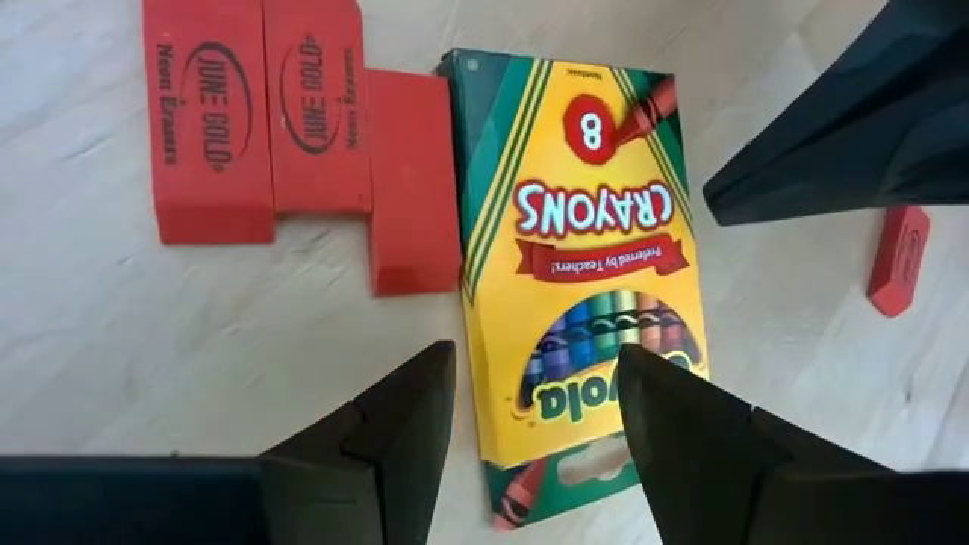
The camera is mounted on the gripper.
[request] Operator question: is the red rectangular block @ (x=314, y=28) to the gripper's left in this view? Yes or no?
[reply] Yes
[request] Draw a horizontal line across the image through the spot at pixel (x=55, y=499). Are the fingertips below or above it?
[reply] In the image, the fingertips are above the spot at pixel (x=55, y=499).
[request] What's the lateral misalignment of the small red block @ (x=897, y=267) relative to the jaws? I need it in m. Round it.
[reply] My estimate is 0.16 m right.
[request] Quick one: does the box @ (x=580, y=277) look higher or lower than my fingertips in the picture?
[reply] The box @ (x=580, y=277) is higher in the picture.
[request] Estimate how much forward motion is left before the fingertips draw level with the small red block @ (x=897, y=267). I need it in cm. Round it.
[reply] 10 cm along the approach axis.
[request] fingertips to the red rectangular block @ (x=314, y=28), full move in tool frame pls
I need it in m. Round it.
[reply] It's 0.05 m left, 0.07 m up and 0.02 m forward in the gripper's frame.
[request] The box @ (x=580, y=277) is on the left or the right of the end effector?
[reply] Right, no doubt.
